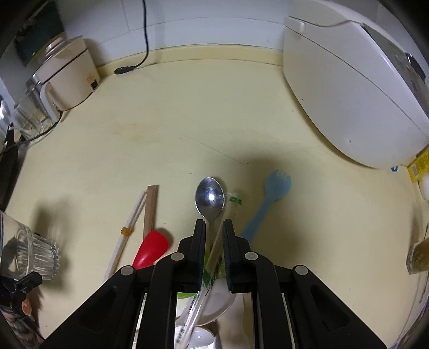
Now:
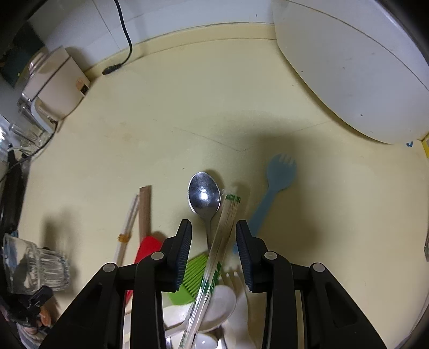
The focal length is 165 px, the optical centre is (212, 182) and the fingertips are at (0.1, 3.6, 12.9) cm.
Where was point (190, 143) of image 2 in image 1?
[198, 151]
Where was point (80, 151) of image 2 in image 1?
[85, 143]
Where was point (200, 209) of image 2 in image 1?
[205, 210]
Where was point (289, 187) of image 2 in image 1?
[284, 199]
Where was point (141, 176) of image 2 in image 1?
[148, 176]
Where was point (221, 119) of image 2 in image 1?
[227, 133]
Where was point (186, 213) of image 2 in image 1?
[191, 213]
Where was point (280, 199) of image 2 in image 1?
[275, 208]
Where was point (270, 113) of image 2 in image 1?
[271, 133]
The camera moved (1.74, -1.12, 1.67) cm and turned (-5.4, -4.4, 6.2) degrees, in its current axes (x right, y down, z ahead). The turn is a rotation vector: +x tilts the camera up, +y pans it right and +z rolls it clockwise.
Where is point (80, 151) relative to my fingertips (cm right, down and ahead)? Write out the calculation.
Match in image 1: (85, 143)
Lens distortion: too large to triangulate
Estimated depth ≈ 21.8 cm
Right of the camera ≈ -23.3 cm
Down from the camera ≈ -5.6 cm
From the fingertips = (right, down, depth) − fingertips = (-23.3, -5.6, 21.8) − (0.1, 3.6, 12.9) = (-23.4, -9.2, 8.9) cm
Is that point where the fingertips would close? no
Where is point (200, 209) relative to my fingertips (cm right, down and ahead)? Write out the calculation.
Match in image 1: (205, 210)
Lens distortion: small
With the camera's turn undone = (205, 210) rotated by (5.4, 4.4, -6.2) degrees = (220, 194)
Disparity in x = 220 − 200 = 20 px
Pixels from centre = 220 − 212 = 8 px
Depth = (focal length × move right − pixels from centre × move ahead) ÷ disparity = (165 × 1.74 − 8 × 1.67) ÷ 20 = (287.1 − 13.36) ÷ 20 = 273.74 ÷ 20 = 13.7 cm
Right of the camera = (x − centre x) × depth ÷ focal length = (200 − 212) × 13.7 ÷ 165 = -1.0 cm
Down from the camera = (y − centre y) × depth ÷ focal length = (209 − 182) × 13.7 ÷ 165 = 2.2 cm
From the fingertips = (right, down, depth) − fingertips = (-1.0, 2.2, 13.7) − (0.1, 3.6, 12.9) = (-1.1, -1.4, 0.8) cm
Is that point where the fingertips would close? maybe
